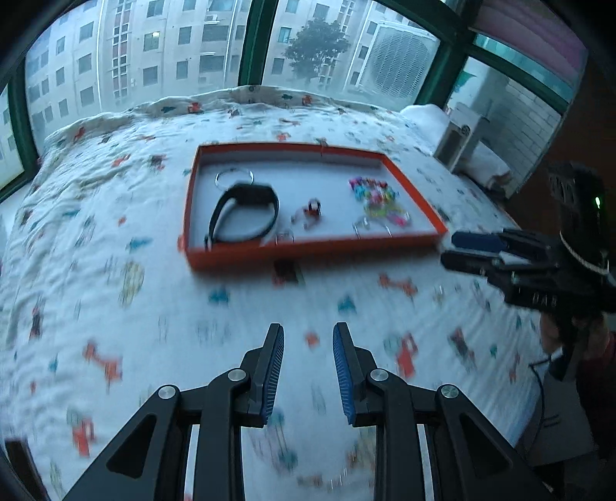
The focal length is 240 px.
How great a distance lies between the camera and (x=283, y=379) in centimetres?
16.0

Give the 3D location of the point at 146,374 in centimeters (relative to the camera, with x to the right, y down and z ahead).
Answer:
(-12.2, 8.1, 13.5)

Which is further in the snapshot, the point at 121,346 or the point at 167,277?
the point at 167,277

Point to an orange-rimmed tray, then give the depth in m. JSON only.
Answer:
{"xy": [308, 252], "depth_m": 0.218}

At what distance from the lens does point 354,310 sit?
207 mm

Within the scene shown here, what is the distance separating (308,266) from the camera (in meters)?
0.225

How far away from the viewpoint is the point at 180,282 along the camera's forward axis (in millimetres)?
186

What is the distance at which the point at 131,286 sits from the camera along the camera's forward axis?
17.1 cm

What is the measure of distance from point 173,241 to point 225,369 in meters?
0.136

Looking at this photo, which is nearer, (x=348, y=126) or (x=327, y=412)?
(x=327, y=412)

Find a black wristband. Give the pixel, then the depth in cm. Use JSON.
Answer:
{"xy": [246, 219], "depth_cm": 24.3}

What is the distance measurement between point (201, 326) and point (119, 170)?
29.0 cm

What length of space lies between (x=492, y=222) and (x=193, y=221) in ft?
1.785

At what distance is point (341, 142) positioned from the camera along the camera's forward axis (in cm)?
41.3

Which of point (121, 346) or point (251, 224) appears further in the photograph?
point (251, 224)

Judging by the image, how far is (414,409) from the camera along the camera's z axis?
63 millimetres

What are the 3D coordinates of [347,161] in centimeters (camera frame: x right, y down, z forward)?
(6.3, -17.4, 35.6)

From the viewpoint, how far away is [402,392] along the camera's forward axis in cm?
6.7

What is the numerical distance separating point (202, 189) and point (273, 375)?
248mm
